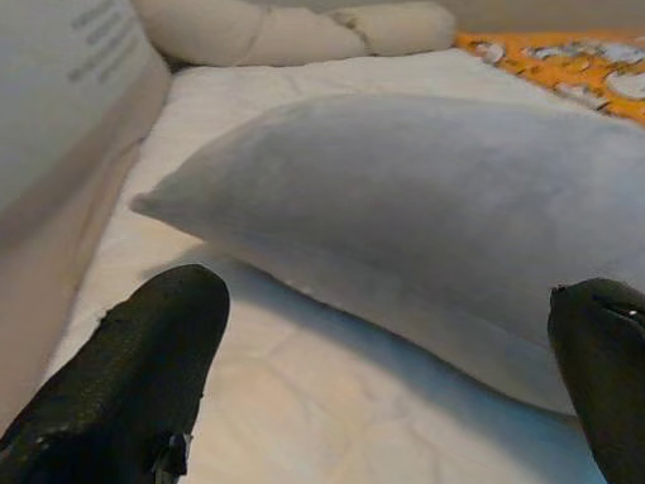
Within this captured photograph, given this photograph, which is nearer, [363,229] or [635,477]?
[635,477]

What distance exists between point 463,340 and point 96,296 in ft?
1.012

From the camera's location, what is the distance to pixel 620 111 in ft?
2.613

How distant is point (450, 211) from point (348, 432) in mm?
144

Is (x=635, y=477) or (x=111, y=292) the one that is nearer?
(x=635, y=477)

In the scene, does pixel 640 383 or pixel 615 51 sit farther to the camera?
pixel 615 51

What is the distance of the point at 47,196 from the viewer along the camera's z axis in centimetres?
43.8

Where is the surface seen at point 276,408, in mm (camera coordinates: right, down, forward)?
(-28, 104, 322)

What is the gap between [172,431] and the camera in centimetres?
7.5

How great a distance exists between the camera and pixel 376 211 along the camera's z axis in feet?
0.967

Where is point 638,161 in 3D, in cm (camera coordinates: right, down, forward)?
(17.2, -4.4, 27.6)

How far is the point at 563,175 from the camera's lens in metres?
0.269

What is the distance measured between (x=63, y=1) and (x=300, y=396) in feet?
1.726

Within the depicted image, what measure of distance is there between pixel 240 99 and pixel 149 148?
0.779ft

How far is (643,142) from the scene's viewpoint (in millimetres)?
292

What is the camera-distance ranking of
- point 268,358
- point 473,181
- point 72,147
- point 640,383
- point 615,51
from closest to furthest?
point 640,383 → point 473,181 → point 268,358 → point 72,147 → point 615,51

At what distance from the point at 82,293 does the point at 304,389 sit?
21.9cm

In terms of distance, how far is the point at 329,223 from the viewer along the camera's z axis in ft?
1.031

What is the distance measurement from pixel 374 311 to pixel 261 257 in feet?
0.308

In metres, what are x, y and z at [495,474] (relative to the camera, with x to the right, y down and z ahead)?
(0.097, 0.131, 0.285)

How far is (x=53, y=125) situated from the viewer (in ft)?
1.592

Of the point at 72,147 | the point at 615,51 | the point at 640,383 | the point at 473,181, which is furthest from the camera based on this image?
the point at 615,51

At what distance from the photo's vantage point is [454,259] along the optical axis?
26.6cm
